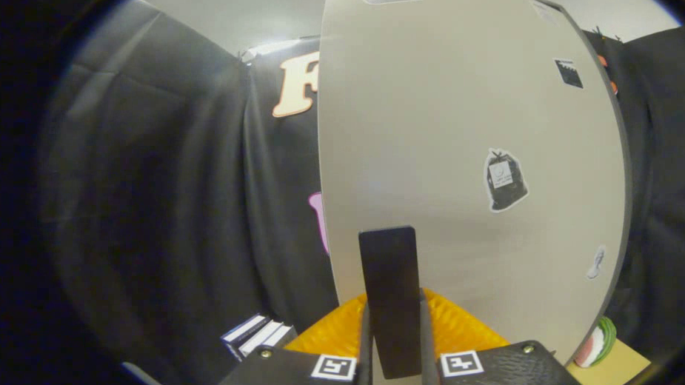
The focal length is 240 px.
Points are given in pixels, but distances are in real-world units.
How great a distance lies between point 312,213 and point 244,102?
0.64 meters

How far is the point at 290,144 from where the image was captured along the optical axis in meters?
0.80

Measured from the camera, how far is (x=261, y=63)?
94.2 cm

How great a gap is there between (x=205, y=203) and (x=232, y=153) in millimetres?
235

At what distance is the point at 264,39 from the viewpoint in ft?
3.29

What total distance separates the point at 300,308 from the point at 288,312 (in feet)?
0.20

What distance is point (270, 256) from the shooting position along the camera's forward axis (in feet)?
2.64

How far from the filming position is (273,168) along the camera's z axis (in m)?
0.81

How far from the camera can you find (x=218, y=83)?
80.8 cm

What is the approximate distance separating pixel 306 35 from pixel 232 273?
117.4 cm

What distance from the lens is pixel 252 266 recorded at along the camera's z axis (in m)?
0.82

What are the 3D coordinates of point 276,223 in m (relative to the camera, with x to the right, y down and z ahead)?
(-0.226, 0.118, 0.796)

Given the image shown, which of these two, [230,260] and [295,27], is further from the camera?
[295,27]

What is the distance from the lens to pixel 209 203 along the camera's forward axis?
0.74m

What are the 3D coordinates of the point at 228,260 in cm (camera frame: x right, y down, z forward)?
(-40.4, 25.7, 73.9)

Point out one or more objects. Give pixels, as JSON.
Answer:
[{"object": "small watermelon-slice toy", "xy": [596, 344]}, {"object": "pale wooden tabletop", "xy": [618, 369]}, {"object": "dark upright door handle", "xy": [389, 298]}, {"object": "tall beige cabinet", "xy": [466, 143]}]
